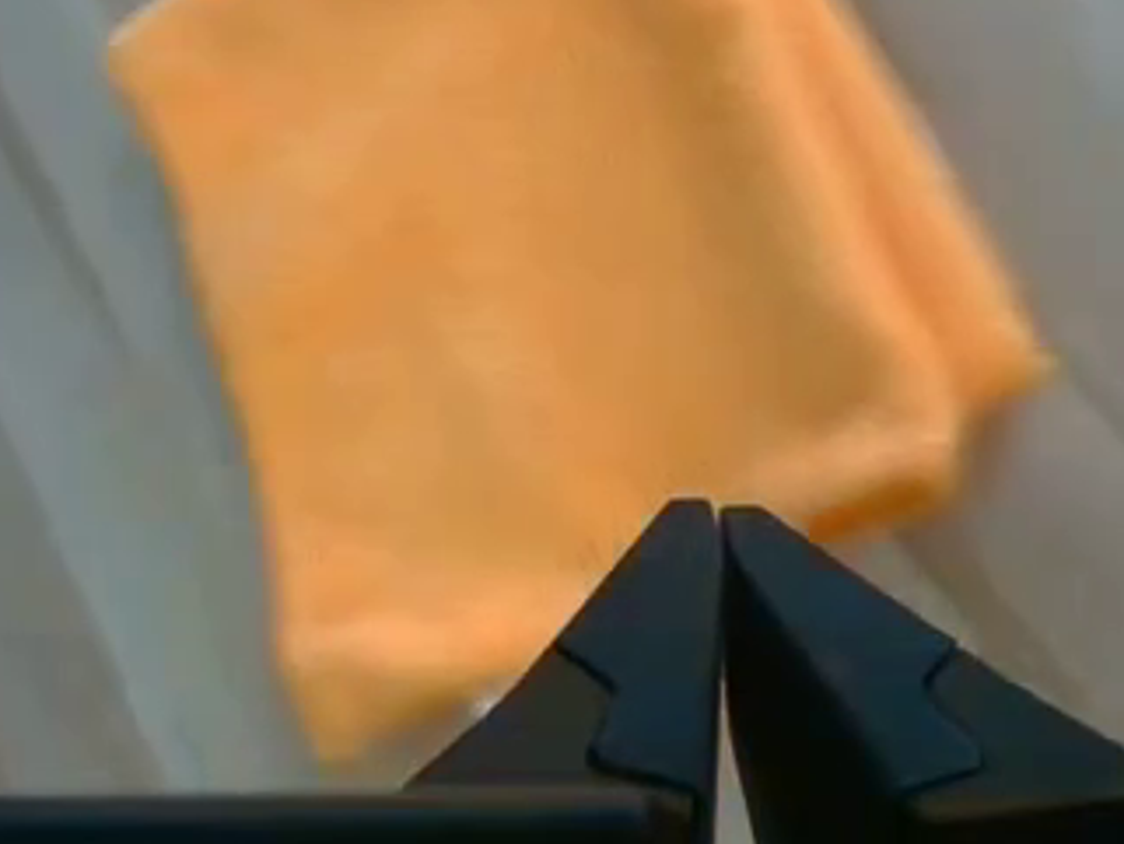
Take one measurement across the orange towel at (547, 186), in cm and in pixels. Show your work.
Actual size ≈ 16.1 cm
Edges: (213, 332), (869, 48)
Size in pixels = √((869 − 213)² + (332 − 48)²) = 715 px
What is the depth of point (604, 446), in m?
0.229
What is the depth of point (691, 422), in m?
0.223
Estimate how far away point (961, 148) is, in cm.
21.7
